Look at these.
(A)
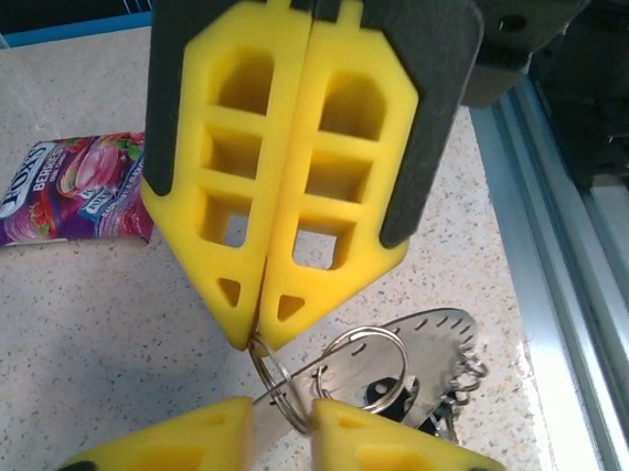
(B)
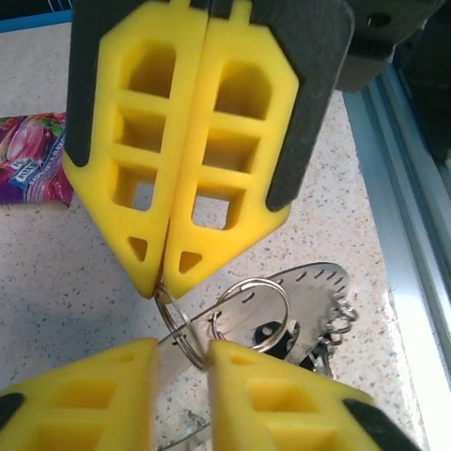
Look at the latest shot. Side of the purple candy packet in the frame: left.
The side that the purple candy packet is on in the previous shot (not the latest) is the left.
